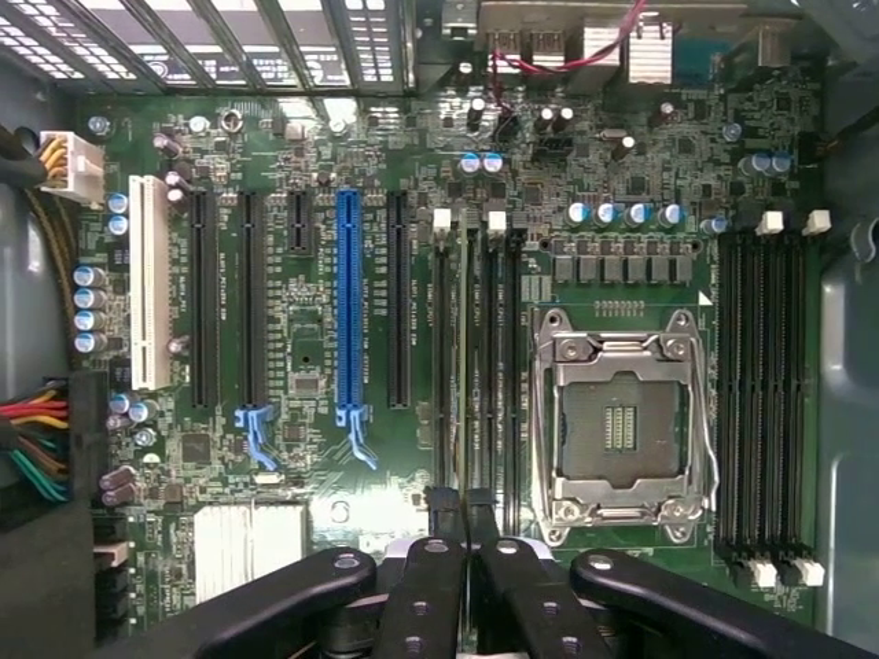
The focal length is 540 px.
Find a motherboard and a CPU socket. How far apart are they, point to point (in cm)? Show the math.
Motherboard: at (464, 288), depth ≈ 22.7 cm
CPU socket: at (621, 442), depth ≈ 23.5 cm
Gap in the image plane ≈ 9.5 cm
Depth gap = 23.5 − 22.7 = 0.8 cm
Straight-line distance = √(gap in the image plane² + depth gap²) = √(9.5² + 0.8²) = 9.5 cm
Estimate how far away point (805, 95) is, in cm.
23.8
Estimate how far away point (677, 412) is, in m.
0.236
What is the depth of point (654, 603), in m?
0.089
